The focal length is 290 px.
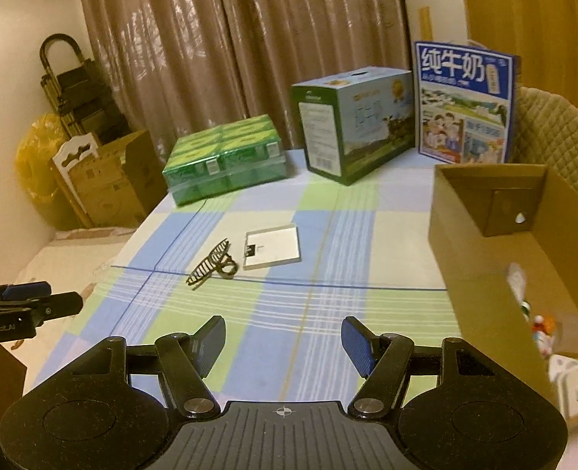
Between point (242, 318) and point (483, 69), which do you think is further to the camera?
point (483, 69)

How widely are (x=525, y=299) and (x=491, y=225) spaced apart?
13.3 cm

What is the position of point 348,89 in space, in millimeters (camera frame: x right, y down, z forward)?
(108, -263, 472)

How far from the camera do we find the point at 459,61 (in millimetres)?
430

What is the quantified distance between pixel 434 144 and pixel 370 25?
97.1 centimetres

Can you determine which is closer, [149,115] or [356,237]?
[356,237]

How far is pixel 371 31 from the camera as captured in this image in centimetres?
113.6

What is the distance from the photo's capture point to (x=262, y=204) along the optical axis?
581 mm

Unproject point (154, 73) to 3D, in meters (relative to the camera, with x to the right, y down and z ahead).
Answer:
(-0.813, -1.004, 1.452)

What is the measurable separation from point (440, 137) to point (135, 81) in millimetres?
1804

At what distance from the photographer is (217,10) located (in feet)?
3.777

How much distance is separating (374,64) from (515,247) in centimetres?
123.5

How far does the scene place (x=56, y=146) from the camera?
1.119 meters

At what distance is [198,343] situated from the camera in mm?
99

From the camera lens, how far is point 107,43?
4.418 ft

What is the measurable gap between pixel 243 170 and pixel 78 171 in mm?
1053

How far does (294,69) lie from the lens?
1365 mm

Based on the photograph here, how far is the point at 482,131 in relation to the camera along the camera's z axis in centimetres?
47.5

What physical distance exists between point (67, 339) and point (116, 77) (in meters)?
1.878

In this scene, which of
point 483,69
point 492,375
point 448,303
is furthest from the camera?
point 483,69

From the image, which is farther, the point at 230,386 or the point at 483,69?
the point at 483,69

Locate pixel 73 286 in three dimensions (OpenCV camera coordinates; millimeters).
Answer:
(-890, 199, 944)

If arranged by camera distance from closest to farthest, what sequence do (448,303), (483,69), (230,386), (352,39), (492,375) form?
(492,375) < (230,386) < (448,303) < (483,69) < (352,39)
